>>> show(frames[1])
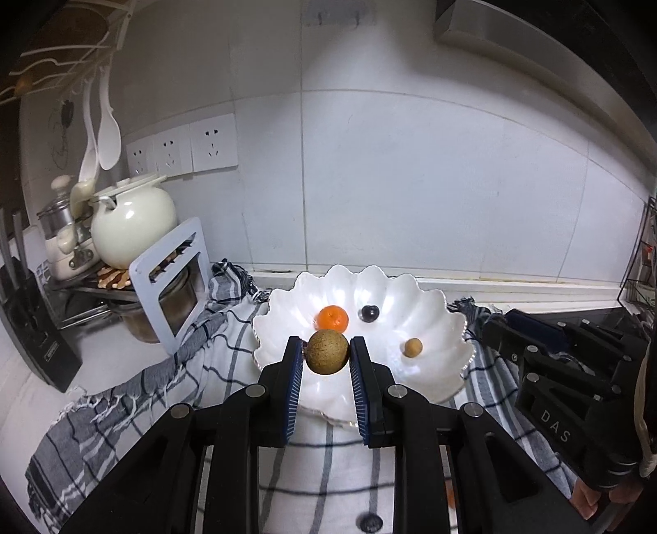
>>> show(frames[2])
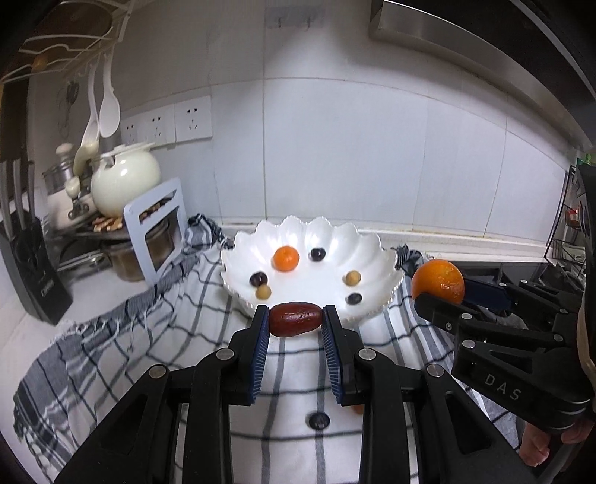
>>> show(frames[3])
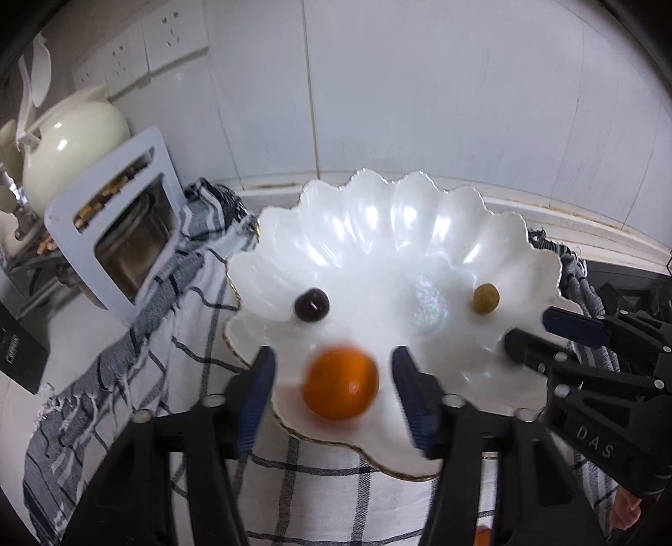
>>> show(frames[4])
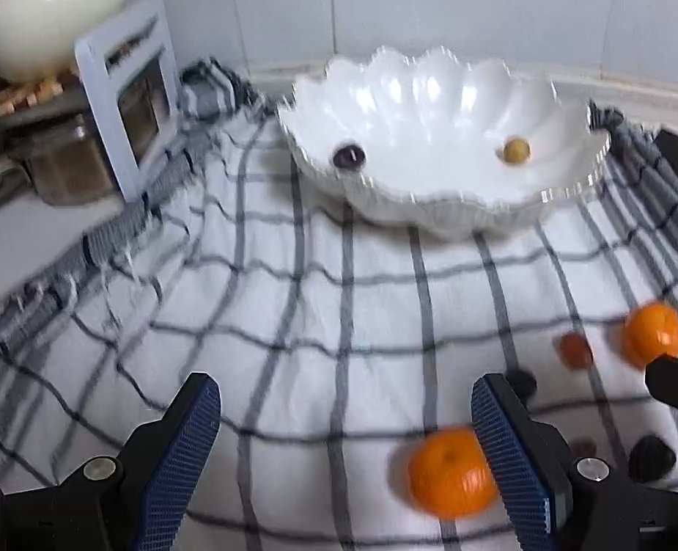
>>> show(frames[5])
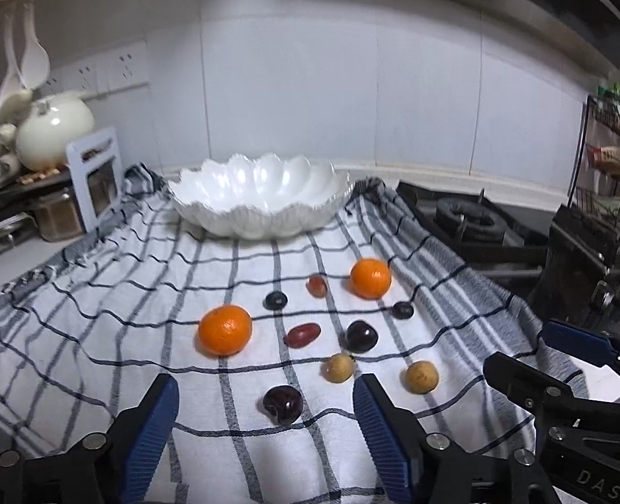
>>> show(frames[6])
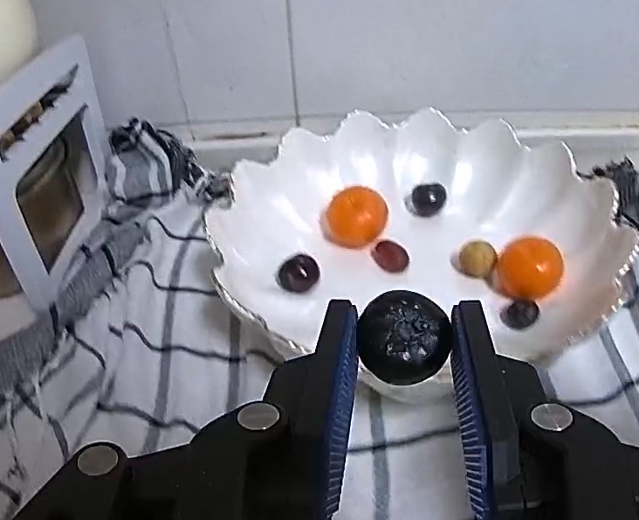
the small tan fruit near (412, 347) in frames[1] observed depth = 326 millimetres.
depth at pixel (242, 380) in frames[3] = 87 millimetres.
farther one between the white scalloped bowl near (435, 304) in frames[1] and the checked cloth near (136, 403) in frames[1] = The white scalloped bowl.
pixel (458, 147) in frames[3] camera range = 244 millimetres.
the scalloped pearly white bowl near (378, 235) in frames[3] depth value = 268 millimetres.
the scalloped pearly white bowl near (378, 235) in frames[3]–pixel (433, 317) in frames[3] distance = 105 millimetres.
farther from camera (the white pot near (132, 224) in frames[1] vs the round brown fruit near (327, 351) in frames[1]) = The white pot.
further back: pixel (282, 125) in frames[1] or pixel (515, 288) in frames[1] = Pixel (515, 288) in frames[1].
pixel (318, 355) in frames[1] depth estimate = 110 millimetres.
